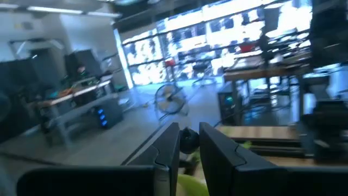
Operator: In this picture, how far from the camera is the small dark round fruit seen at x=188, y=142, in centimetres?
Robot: 10.9 cm.
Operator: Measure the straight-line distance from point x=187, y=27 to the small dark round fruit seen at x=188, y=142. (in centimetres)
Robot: Around 460.4 cm, point to point.
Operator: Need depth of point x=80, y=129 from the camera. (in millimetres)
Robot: About 3548 mm.
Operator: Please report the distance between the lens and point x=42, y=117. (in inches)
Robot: Point x=42, y=117 sits about 124.1 in away.
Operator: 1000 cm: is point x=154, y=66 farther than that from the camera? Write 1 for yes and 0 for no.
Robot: 0
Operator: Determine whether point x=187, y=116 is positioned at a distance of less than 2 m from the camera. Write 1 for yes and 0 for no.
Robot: 0
